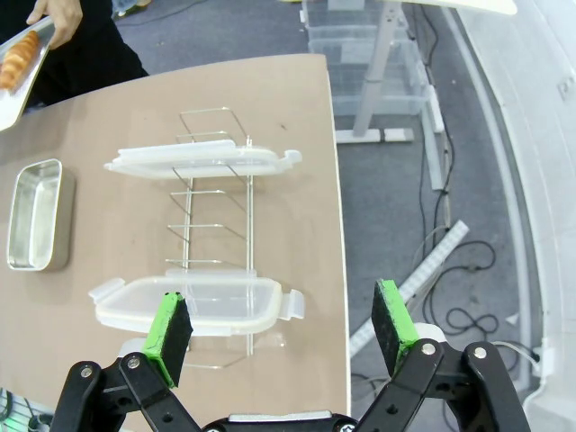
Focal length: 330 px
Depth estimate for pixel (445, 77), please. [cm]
162.2cm
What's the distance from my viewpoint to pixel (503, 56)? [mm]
1170mm
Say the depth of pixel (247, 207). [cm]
46.3cm
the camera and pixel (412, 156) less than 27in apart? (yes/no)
no
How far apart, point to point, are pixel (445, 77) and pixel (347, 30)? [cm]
62.1cm
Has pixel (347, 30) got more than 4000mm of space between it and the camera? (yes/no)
no
